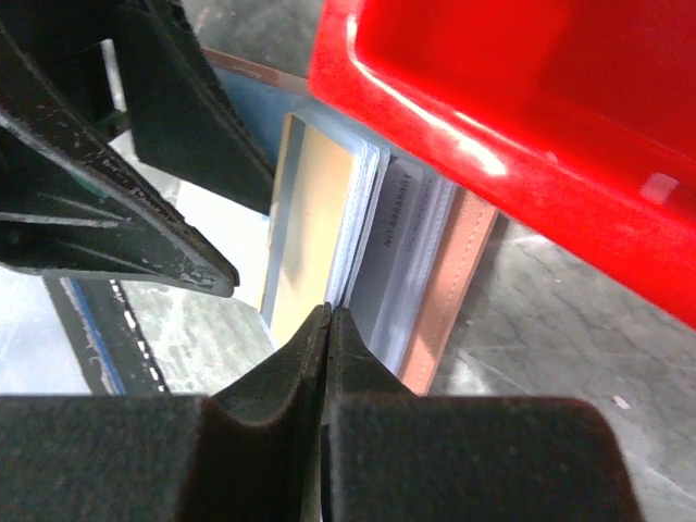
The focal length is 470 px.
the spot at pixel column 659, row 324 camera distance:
12.2 cm
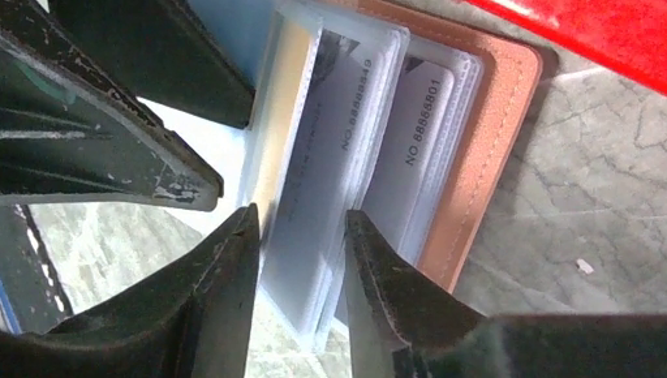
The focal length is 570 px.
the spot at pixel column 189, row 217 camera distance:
23.4 cm
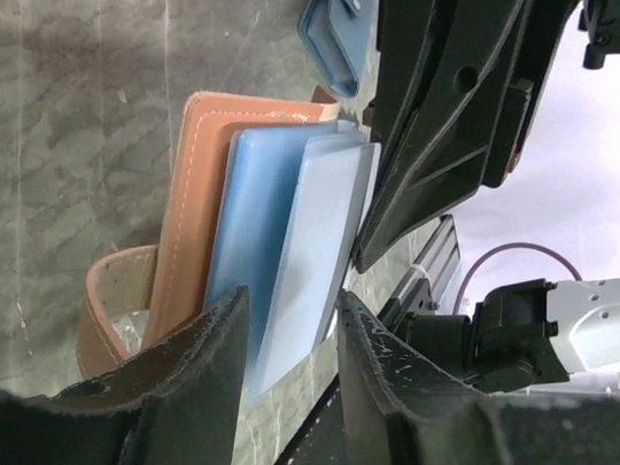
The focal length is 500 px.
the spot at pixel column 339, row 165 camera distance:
15.6 cm
